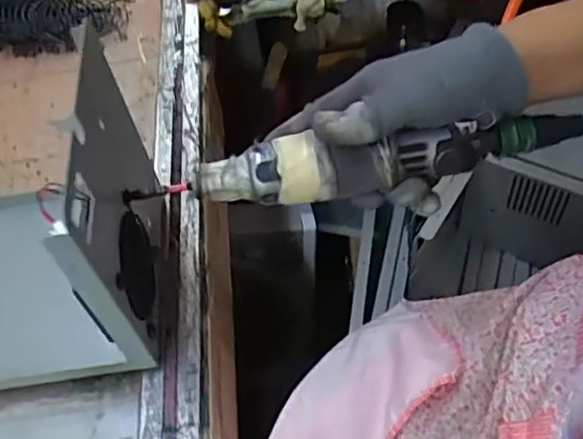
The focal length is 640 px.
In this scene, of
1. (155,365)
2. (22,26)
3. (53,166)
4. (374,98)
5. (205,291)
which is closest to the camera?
(374,98)

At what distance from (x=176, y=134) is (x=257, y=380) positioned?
0.60 m

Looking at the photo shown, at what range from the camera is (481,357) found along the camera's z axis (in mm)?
477

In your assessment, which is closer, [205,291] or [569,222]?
[205,291]

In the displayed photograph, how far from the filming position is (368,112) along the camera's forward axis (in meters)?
0.36

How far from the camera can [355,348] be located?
523mm

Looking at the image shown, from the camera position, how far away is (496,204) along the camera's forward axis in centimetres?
72.9

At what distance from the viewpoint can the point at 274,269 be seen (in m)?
0.83

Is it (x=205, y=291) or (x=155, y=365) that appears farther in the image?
(x=205, y=291)

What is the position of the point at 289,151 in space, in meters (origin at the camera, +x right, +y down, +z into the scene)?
(-0.001, -0.041, 0.383)

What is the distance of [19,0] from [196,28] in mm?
166

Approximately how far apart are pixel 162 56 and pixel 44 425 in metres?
0.34

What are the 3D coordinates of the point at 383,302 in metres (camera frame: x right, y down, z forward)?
(0.117, 0.106, 0.812)

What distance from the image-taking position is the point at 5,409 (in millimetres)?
417

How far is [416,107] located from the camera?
1.211ft

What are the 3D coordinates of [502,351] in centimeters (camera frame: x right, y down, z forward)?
(16.0, 10.0, 48.2)

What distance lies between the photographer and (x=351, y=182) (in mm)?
388

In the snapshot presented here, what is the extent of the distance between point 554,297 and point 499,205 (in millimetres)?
257

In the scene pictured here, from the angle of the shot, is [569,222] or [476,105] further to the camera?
[569,222]

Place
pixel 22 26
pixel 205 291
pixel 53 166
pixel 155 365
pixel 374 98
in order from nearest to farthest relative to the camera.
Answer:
pixel 374 98 → pixel 155 365 → pixel 205 291 → pixel 53 166 → pixel 22 26

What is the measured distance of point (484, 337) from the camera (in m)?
0.49

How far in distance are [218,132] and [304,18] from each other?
152 millimetres

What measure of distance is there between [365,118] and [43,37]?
1.261 ft
